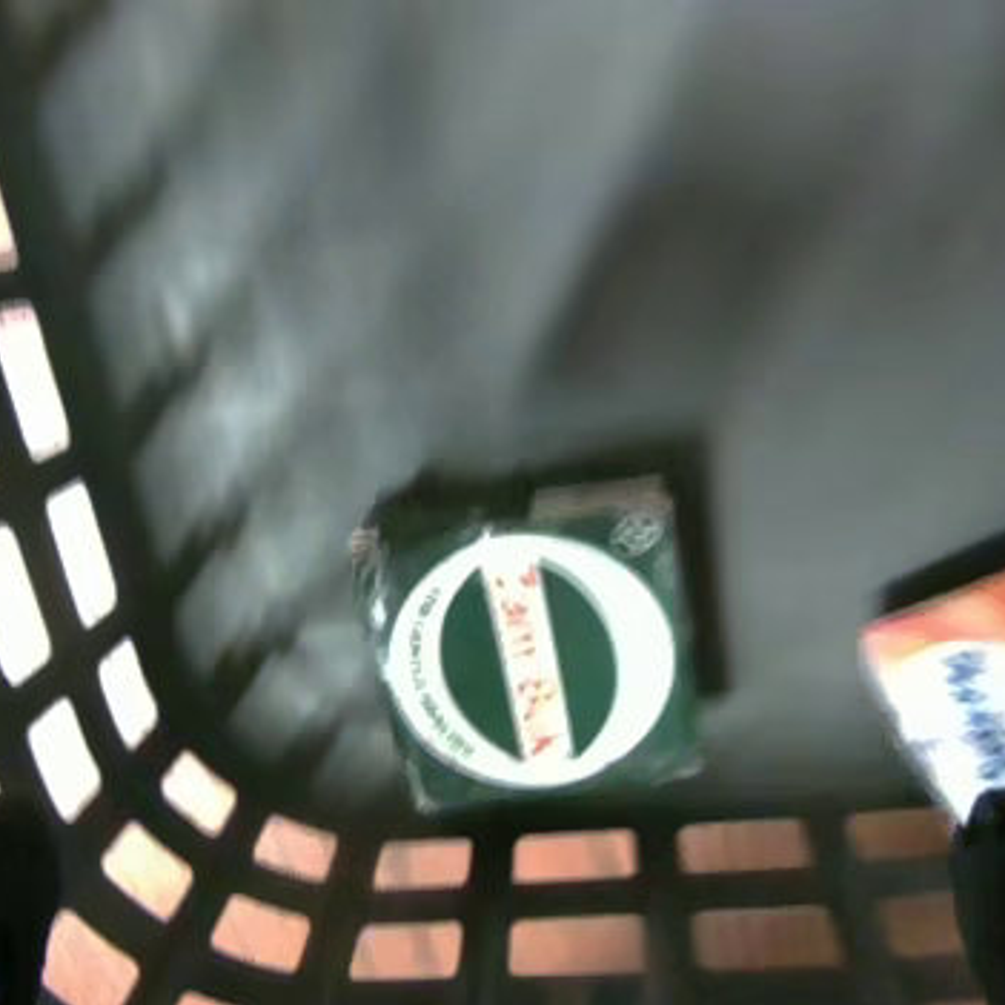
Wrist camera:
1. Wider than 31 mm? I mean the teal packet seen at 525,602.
yes
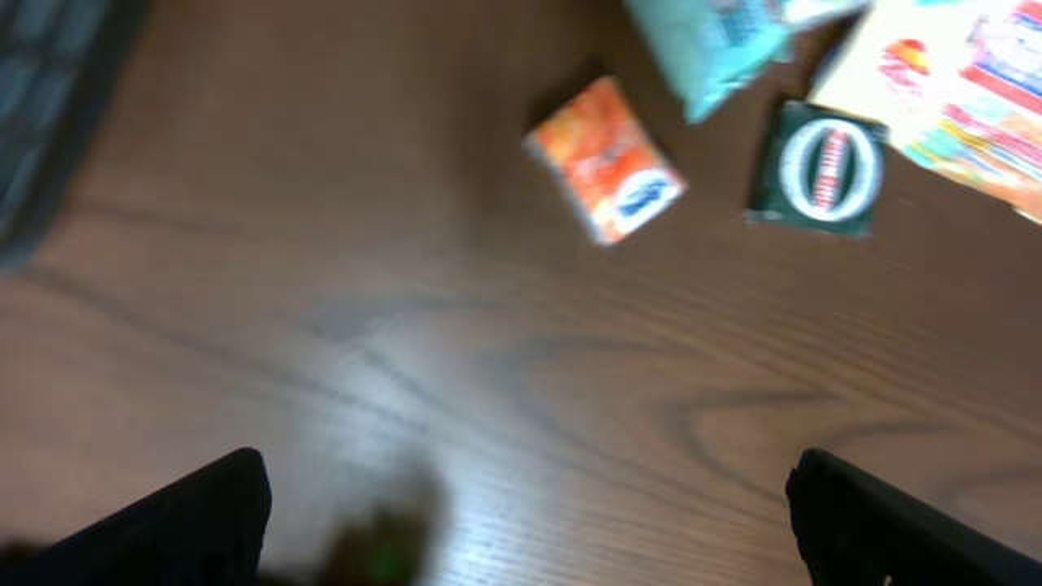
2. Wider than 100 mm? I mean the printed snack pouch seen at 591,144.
no
